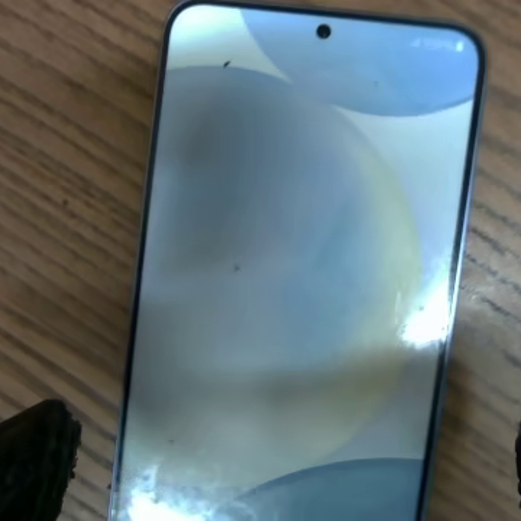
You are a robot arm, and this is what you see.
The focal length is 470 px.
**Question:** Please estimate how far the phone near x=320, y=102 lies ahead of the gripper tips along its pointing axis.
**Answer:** 4.2 centimetres

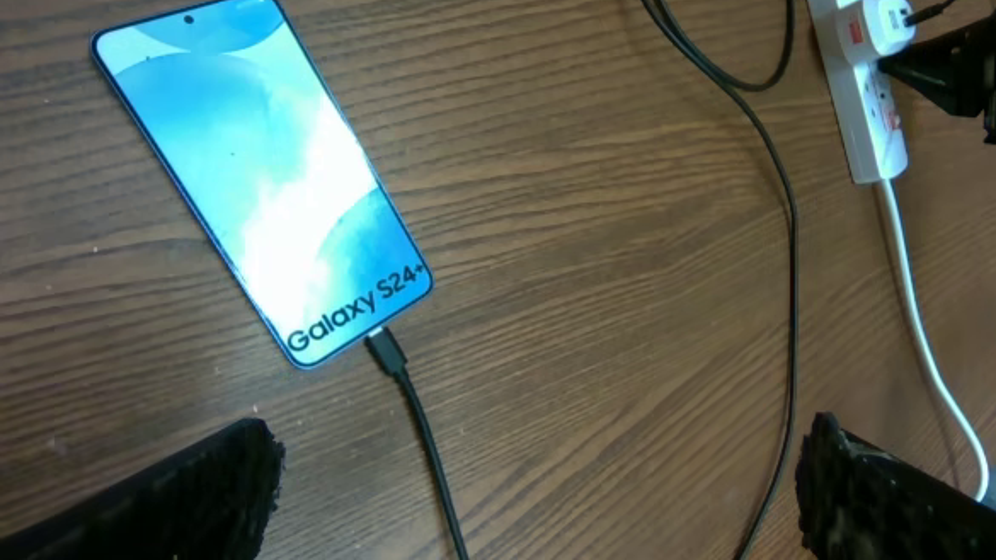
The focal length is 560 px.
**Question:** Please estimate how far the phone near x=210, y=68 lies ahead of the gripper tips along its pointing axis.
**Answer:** 17.2 centimetres

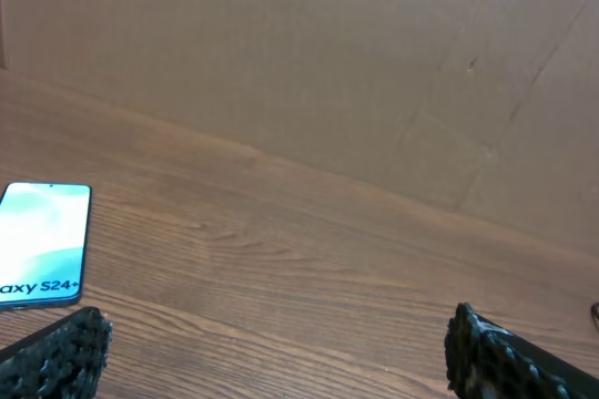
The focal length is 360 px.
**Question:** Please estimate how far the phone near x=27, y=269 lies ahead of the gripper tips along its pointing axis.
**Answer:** 15.4 centimetres

